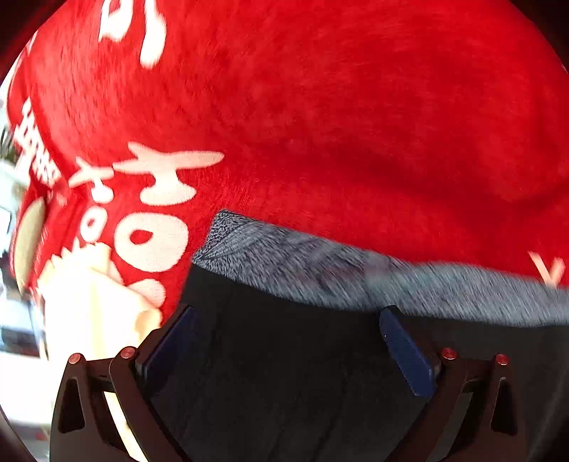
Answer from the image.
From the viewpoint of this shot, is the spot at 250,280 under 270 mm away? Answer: Yes
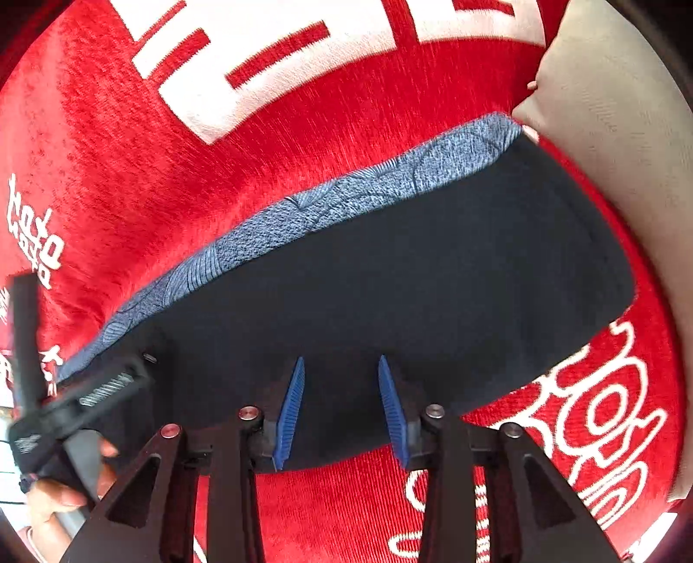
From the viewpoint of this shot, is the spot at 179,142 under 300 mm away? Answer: Yes
